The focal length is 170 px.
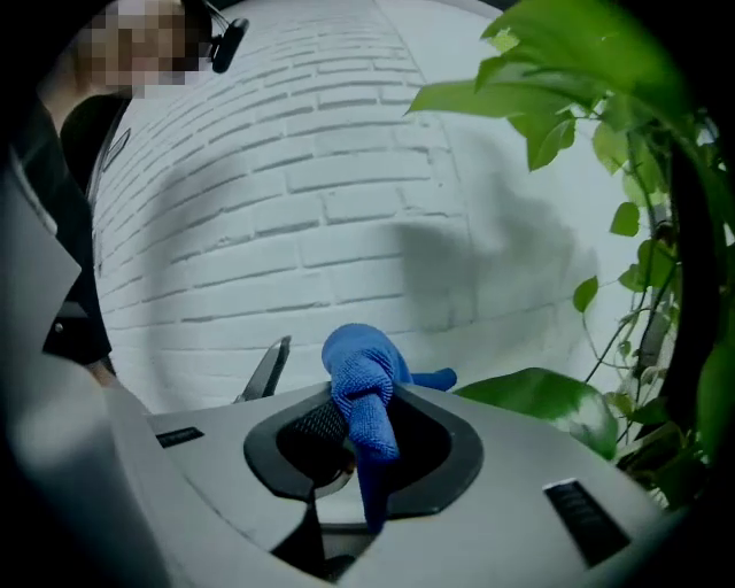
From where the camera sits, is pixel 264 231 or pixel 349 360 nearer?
pixel 349 360

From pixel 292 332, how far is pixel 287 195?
24.6 centimetres

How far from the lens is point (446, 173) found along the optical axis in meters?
0.273

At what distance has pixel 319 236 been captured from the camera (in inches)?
10.99

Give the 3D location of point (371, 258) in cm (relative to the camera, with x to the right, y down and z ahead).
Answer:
(0.5, -5.9, 28.7)

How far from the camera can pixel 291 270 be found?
0.932ft

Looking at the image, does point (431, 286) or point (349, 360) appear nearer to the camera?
point (349, 360)

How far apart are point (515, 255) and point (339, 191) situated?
369 mm

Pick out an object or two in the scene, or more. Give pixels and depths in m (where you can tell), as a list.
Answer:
- broad leaf (540, 396)
- cloth (362, 373): 0.082 m

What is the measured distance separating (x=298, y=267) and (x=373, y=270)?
0.426 feet

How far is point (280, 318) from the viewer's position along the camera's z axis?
0.294 meters

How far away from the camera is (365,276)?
29.1cm

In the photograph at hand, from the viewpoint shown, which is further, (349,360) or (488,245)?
(488,245)

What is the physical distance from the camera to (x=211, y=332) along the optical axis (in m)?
0.293

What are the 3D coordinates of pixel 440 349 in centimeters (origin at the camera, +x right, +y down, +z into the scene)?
(13.9, 10.7, 31.4)

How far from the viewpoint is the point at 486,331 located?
0.314 metres

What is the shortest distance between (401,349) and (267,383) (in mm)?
230

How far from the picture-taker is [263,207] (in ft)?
0.878
